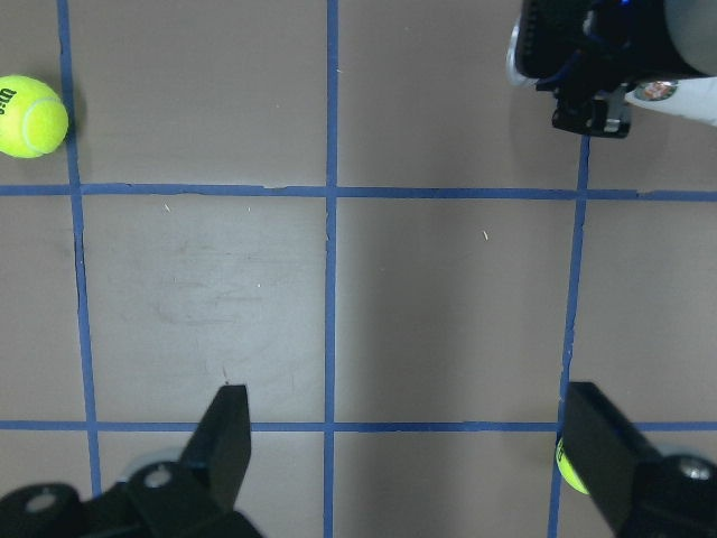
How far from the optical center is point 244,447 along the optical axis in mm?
139

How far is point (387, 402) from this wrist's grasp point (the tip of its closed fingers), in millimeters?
386

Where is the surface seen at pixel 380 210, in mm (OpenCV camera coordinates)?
(12, -54, 500)

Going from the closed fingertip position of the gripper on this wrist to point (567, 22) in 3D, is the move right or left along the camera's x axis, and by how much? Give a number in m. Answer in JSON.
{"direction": "right", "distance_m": 0.095}

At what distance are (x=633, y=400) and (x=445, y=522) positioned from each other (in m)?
0.234

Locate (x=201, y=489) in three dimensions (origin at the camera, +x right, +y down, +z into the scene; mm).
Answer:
(-31, 42, 98)

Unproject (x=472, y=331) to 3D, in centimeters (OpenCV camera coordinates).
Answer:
(10.4, 6.4, 52.2)

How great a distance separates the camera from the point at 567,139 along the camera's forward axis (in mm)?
493

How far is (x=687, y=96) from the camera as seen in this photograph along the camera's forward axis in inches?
13.68

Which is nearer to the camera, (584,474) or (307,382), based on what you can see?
(584,474)

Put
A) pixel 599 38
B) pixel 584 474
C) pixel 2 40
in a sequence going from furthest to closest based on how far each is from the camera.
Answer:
1. pixel 2 40
2. pixel 599 38
3. pixel 584 474

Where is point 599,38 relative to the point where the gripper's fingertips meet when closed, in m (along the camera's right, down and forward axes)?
(0.112, -0.160, 0.119)

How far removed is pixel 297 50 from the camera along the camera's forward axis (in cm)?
47.4

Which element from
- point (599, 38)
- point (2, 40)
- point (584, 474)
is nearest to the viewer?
point (584, 474)

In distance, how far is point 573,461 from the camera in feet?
0.452

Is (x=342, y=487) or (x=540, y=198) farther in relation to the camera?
(x=342, y=487)

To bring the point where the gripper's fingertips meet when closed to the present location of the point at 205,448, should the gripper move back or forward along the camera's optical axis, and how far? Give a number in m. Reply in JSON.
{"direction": "back", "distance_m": 0.049}

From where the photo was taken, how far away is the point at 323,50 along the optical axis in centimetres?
47.4

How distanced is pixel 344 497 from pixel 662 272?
395 mm

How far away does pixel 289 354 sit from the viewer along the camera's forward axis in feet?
1.709

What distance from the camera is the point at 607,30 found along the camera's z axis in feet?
0.901

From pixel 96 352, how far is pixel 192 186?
0.191 m

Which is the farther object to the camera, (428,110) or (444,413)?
(444,413)

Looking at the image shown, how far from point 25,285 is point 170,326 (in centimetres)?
14.3

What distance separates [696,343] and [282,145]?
0.456 m

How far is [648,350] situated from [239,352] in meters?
0.411

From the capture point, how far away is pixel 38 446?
53.0 cm
